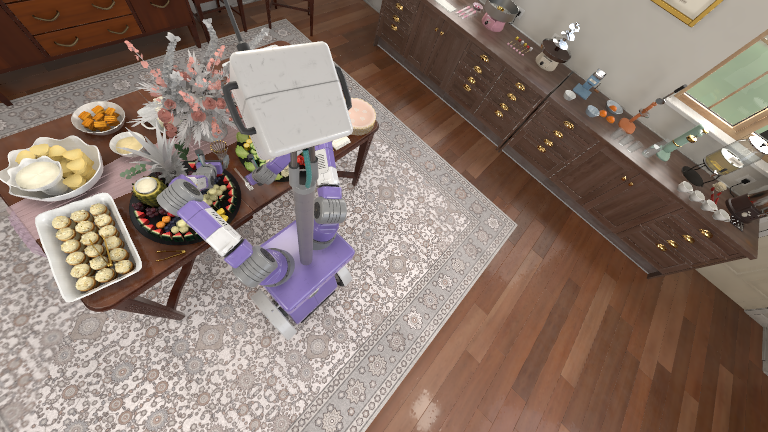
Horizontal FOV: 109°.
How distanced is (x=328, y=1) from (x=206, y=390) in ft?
14.276

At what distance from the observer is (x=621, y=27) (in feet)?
7.732

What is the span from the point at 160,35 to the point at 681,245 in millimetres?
5256

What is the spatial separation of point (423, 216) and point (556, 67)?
1.953 m

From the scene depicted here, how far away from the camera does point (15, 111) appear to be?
2079 millimetres

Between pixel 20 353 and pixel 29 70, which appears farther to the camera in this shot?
pixel 29 70

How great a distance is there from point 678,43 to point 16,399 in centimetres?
489.8

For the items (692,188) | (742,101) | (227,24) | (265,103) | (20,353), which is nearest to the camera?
(265,103)

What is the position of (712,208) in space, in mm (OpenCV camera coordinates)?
(2571, -59, 2171)

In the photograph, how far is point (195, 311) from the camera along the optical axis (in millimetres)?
1797

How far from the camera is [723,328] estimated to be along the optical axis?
9.176ft

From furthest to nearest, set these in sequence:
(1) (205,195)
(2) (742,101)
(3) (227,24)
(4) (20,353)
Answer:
(2) (742,101) > (3) (227,24) > (4) (20,353) > (1) (205,195)

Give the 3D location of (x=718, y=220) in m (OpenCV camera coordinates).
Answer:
(2.682, 0.036, 2.224)

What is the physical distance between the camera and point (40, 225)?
111.2cm

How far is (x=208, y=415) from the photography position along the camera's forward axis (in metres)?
1.593

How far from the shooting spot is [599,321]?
8.167 ft

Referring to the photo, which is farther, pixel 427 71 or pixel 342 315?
pixel 427 71

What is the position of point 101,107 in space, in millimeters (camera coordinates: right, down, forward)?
(-1425, -547, 1399)

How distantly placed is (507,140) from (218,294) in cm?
325.8

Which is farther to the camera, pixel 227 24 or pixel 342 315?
pixel 227 24

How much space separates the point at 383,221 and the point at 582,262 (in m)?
2.033

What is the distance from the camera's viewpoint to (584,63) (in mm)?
2662

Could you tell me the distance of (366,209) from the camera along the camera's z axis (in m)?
2.421
